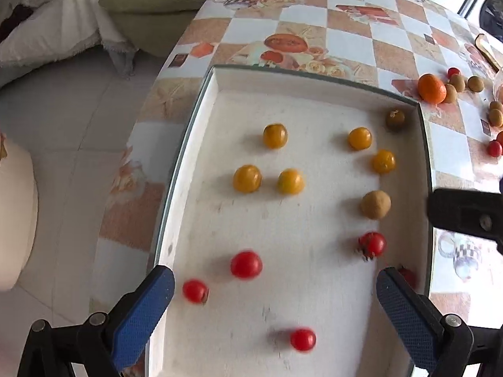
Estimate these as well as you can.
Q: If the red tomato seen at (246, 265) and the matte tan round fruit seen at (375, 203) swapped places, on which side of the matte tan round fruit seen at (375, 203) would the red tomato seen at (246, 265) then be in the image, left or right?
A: Right.
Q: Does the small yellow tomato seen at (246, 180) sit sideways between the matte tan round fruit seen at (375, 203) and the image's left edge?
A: Yes.
